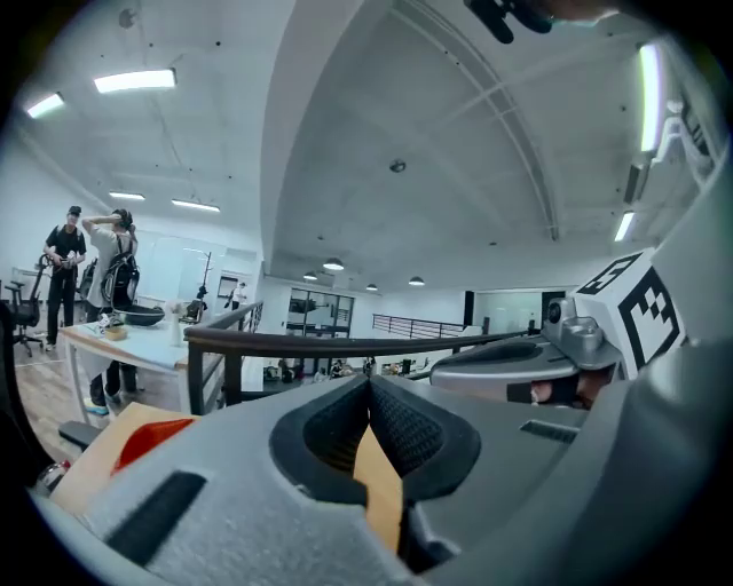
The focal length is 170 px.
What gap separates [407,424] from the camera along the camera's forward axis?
0.218ft

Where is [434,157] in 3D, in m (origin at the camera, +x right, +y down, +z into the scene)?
(1.035, -1.987, 2.123)

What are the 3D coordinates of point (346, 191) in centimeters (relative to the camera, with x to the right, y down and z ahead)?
(-37.3, -191.1, 310.0)

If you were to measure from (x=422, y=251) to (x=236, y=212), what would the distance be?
5.402 m

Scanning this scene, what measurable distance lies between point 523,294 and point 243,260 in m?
8.425

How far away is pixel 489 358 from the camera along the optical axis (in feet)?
0.454

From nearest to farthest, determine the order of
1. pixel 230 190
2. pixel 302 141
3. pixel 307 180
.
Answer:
pixel 302 141
pixel 307 180
pixel 230 190

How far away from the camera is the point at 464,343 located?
49.71 inches

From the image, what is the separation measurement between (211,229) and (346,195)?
146.65 inches

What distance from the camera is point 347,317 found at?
779.8 cm

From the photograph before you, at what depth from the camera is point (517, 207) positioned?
2.671m

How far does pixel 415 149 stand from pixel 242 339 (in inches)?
114.60

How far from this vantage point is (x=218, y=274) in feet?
12.120

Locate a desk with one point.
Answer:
(151, 345)

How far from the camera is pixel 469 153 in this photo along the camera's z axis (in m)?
1.919

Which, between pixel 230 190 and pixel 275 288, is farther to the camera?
pixel 275 288

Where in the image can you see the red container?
(155, 438)

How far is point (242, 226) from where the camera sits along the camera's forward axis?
12.949 ft

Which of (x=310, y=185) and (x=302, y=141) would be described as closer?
(x=302, y=141)
